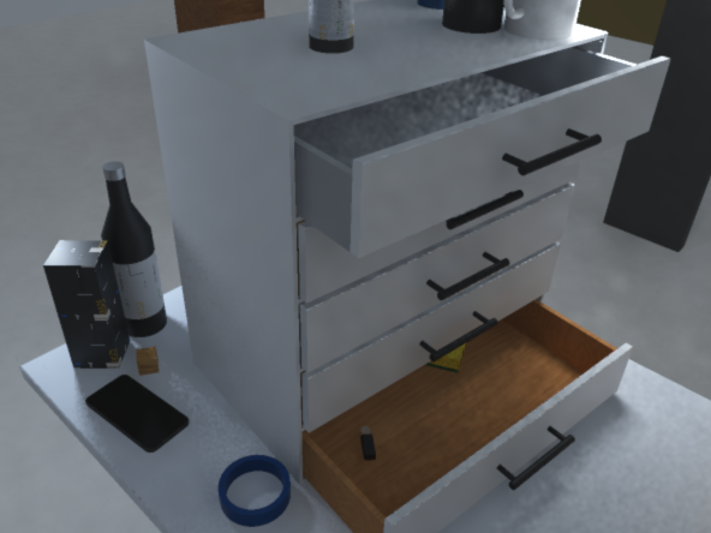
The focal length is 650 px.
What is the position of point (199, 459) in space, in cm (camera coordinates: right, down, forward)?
(-21.5, 26.6, 90.1)

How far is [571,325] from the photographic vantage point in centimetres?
103.7

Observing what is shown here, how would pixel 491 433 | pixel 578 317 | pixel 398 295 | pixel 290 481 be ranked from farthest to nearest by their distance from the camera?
1. pixel 578 317
2. pixel 491 433
3. pixel 290 481
4. pixel 398 295

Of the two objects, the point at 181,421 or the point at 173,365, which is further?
the point at 173,365

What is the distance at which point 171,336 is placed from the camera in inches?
43.53

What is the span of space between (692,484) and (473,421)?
0.983ft

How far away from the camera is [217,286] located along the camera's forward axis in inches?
33.55

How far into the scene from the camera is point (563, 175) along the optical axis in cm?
91.6

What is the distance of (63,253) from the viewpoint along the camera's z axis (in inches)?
37.28

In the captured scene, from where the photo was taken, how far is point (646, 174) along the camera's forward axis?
8.089 ft

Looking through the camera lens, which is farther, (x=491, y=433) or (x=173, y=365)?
(x=173, y=365)

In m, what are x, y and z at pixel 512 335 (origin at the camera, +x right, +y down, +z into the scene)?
(0.268, 0.118, 1.122)

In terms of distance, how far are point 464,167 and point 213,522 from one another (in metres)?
0.54

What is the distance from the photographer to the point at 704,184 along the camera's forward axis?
7.685ft

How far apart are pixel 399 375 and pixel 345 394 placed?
9.6cm

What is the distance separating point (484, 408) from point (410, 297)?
0.907 feet

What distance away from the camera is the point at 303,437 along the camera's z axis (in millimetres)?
833
